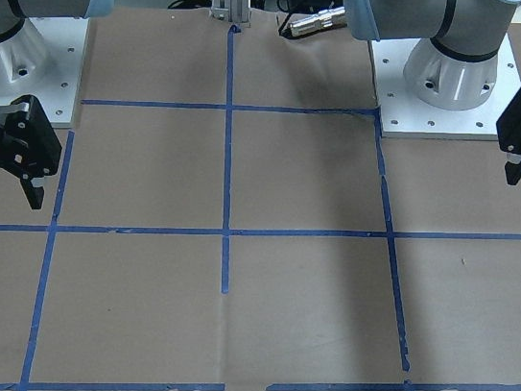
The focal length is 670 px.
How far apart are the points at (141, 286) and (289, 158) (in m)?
0.312
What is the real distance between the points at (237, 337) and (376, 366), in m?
0.187
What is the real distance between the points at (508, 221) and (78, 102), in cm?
70.0
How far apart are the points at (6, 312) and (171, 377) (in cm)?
24.3
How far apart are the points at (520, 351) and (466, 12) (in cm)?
48.0
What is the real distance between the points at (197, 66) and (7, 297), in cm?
50.9
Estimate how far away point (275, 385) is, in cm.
86.0
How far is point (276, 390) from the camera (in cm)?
85.7
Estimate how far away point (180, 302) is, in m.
0.908
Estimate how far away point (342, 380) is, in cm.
86.5
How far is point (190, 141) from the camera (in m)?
1.046
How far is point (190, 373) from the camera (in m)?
0.861
